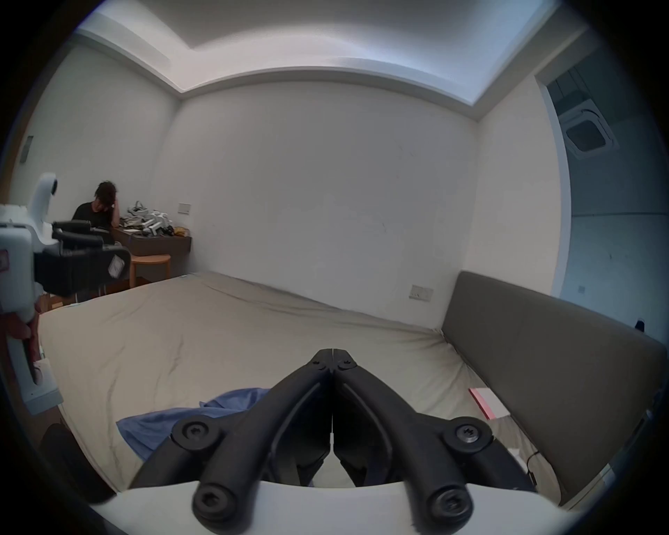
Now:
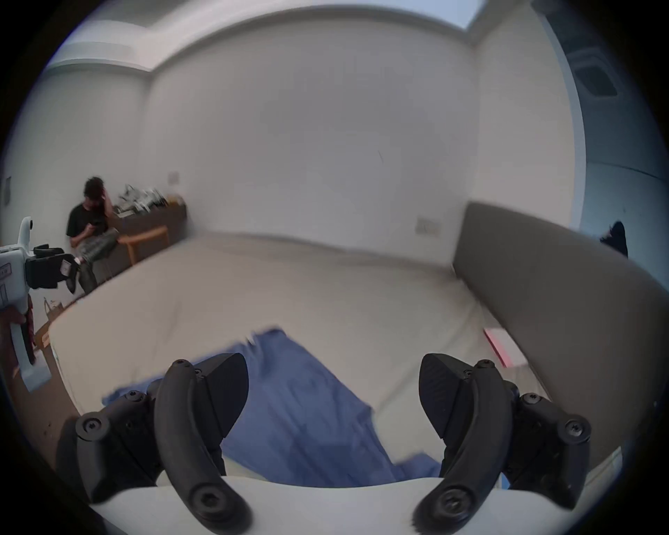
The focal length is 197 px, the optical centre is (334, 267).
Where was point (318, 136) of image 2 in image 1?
[329, 199]
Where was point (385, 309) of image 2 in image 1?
[379, 370]
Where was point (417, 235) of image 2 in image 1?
[410, 301]
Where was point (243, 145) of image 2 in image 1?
[257, 194]
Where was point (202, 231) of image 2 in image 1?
[204, 269]
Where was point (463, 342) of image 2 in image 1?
[449, 400]
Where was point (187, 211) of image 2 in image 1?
[192, 245]
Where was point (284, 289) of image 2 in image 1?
[286, 344]
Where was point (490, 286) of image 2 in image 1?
[476, 349]
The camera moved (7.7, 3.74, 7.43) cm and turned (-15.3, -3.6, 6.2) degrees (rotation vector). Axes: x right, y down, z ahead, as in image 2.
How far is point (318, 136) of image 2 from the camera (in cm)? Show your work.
In image 1: (329, 199)
Lens distortion: too large to triangulate
Estimated depth ≈ 111.9 cm
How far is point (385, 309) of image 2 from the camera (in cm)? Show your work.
In image 1: (379, 370)
Lens distortion: too large to triangulate
Estimated depth ≈ 77.6 cm
